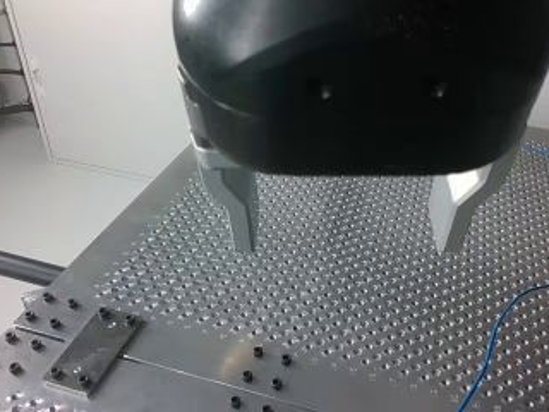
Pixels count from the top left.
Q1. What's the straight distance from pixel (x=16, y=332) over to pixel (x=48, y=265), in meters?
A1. 0.140 meters

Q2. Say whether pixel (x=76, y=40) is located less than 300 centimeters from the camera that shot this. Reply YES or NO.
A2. YES

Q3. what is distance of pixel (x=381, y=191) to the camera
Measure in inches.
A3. 30.8 inches

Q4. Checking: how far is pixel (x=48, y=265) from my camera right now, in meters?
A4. 0.671 meters

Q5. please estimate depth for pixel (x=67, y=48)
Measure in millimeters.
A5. 1799 millimeters

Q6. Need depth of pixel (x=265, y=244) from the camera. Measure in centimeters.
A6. 67.0 centimeters

